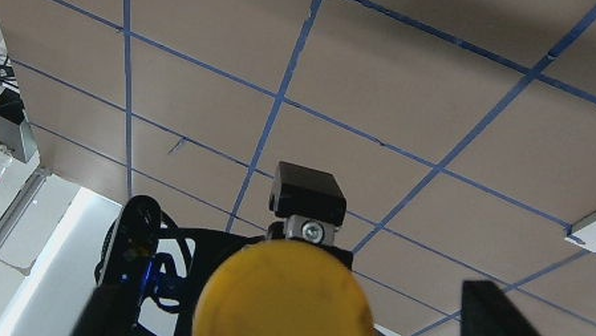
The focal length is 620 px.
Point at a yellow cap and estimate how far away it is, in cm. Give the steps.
Position in the image: (284, 326)
Opposite edges: (194, 320), (372, 320)
Apparent span = 372 − 194 = 178 px
Physical span ≈ 4.6 cm
Distance = focal length × physical span ÷ apparent span = 620 × 4.6 ÷ 178 = 16.0 cm
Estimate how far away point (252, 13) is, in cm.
75.0
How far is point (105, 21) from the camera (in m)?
0.89
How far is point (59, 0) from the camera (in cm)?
89.7
